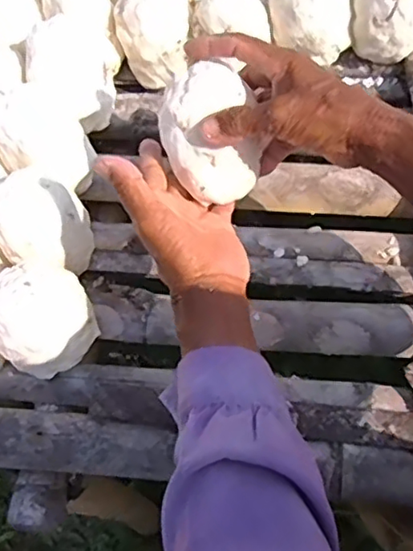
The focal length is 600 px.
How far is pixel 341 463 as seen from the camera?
47.1 centimetres

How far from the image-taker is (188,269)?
0.416 metres

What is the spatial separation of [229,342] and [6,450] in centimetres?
22.5

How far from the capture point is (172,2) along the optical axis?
61.5 centimetres

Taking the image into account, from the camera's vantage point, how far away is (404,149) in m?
0.388

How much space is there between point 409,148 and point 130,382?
0.297m

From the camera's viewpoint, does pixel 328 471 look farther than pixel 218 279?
Yes

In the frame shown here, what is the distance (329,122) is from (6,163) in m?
0.305

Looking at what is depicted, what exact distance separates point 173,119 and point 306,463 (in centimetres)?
26.6

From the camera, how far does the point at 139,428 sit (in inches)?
19.44

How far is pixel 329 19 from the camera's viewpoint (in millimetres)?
582

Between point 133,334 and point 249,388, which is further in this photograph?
point 133,334

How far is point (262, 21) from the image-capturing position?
1.953ft

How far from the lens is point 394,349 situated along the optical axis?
0.524 metres

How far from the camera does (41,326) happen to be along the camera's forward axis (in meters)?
0.475

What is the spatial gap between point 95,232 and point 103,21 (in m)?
0.224

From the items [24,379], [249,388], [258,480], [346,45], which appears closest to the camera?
[258,480]

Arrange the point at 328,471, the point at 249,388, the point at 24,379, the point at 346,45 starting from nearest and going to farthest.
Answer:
the point at 249,388 < the point at 328,471 < the point at 24,379 < the point at 346,45

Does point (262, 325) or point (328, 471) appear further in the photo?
point (262, 325)

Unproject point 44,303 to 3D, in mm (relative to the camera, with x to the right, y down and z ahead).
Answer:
(-126, 22, 470)

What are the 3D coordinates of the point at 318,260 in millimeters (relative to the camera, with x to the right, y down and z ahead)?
(105, -15, 564)

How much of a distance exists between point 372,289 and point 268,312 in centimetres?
9.6

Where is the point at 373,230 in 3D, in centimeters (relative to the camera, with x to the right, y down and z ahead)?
(15.9, -4.3, 57.0)
